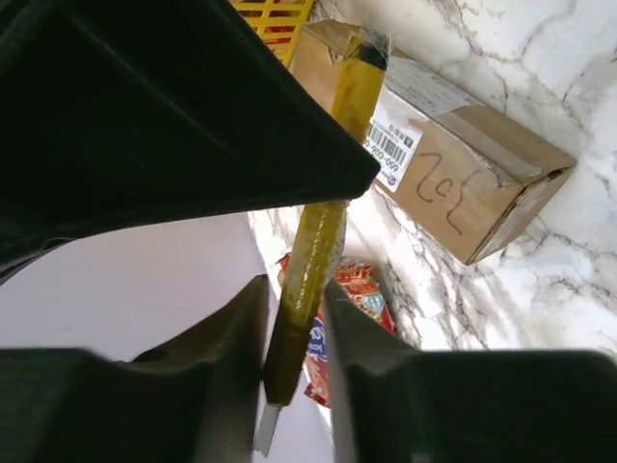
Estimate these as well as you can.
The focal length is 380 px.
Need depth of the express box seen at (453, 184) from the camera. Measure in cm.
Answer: 24.2 cm
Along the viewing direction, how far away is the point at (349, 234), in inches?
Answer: 18.3 in
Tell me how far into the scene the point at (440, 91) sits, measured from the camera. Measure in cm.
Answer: 27.5 cm
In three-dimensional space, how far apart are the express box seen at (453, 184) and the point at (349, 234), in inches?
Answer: 9.0 in
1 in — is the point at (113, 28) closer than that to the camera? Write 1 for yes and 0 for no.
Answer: 0
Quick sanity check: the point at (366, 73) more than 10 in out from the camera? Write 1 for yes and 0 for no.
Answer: 0
